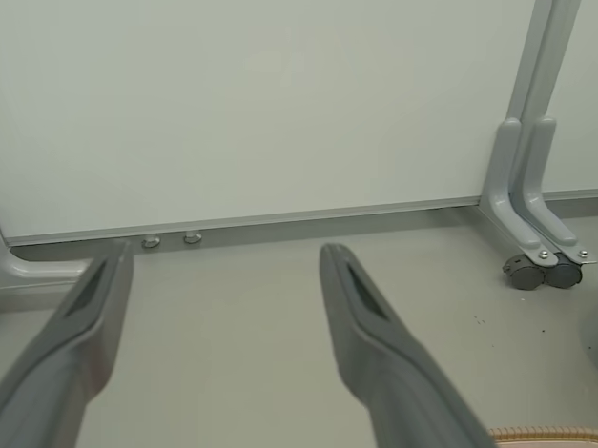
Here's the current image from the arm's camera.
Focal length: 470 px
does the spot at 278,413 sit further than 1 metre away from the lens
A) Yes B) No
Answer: B
